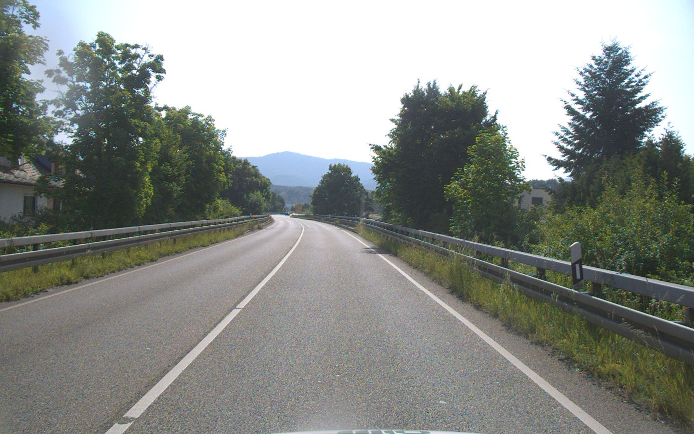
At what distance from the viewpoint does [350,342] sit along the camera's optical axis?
6985 mm

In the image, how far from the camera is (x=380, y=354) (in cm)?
657

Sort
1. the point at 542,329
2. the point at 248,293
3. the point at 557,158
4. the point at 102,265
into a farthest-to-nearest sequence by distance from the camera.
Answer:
the point at 557,158
the point at 102,265
the point at 248,293
the point at 542,329

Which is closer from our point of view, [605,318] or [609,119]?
[605,318]

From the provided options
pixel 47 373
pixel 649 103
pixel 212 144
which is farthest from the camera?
pixel 649 103

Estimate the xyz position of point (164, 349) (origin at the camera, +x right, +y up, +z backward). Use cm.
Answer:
(-210, -145, -651)

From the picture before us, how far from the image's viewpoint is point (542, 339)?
7271 millimetres

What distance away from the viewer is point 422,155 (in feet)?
100

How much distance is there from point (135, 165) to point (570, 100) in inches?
1316

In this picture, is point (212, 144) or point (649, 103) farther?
point (649, 103)

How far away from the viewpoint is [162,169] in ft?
88.9

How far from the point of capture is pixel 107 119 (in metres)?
21.6

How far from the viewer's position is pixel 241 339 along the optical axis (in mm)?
7085

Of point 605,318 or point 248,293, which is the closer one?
point 605,318

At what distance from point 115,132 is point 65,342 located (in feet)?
52.2

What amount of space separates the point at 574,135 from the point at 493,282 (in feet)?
124

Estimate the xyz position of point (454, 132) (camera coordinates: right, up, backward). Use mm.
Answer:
(4720, 3570, -26978)

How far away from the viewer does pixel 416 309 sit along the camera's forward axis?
9611 millimetres

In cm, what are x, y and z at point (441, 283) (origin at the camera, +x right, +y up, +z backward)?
(205, -153, -1341)

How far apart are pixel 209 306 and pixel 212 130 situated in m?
27.6

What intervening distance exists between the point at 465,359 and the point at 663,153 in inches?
1048

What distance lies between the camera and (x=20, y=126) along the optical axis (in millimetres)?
12954

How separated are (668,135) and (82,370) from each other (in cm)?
2964
